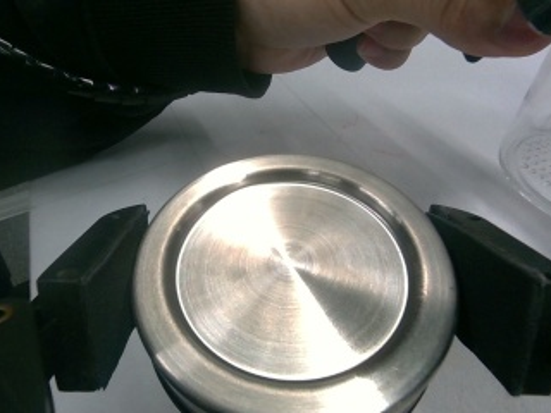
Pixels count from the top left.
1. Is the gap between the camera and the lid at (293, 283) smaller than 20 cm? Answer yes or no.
yes
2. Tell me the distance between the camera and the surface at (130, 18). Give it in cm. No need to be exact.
16
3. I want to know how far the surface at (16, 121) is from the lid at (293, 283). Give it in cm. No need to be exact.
20
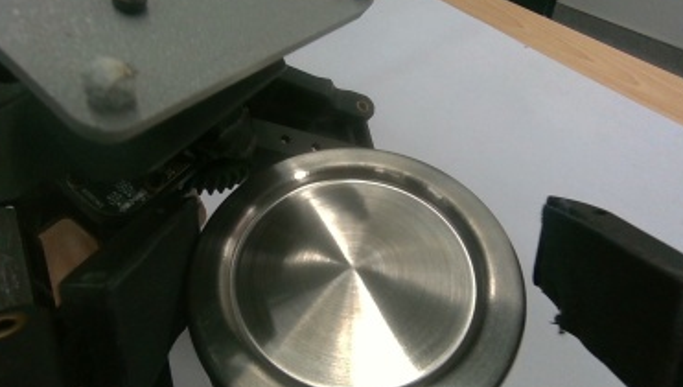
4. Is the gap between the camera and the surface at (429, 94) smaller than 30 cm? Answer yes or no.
no
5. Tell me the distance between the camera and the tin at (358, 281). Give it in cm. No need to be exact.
8
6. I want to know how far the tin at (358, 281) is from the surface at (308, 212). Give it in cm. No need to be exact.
2
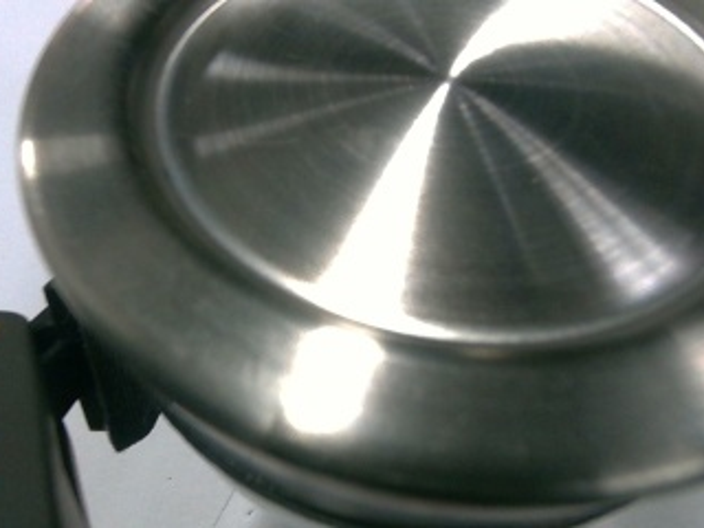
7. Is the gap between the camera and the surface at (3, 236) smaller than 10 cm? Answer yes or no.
no
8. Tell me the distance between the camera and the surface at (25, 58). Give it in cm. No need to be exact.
27
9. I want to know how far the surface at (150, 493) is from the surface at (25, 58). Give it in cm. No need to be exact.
25
